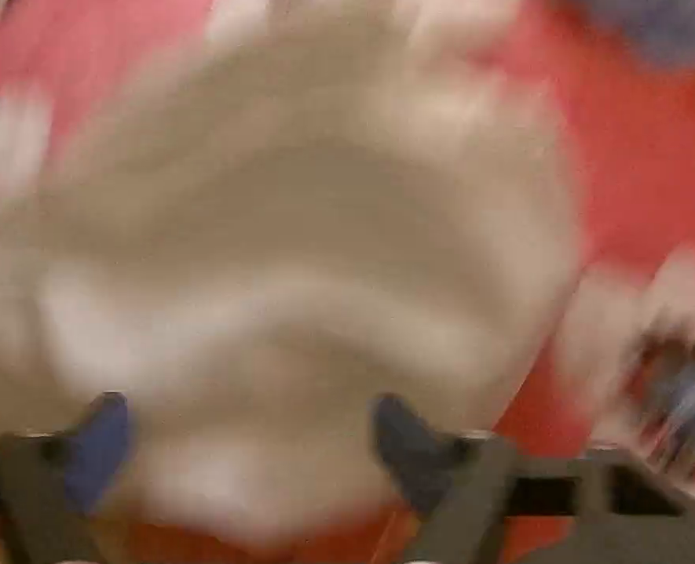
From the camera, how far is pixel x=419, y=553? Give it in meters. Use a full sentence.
Pixel x=419, y=553 is at a depth of 0.066 meters.
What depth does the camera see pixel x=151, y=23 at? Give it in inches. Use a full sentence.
Measured from the camera, pixel x=151, y=23 is 19.8 inches away.
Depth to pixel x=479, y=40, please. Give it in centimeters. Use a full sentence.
The range from the camera to pixel x=479, y=40 is 49.8 centimeters.
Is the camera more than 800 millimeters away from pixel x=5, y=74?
No.
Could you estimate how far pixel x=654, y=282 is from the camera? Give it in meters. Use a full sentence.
The depth of pixel x=654, y=282 is 0.384 meters.
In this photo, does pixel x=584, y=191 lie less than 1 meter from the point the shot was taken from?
Yes.
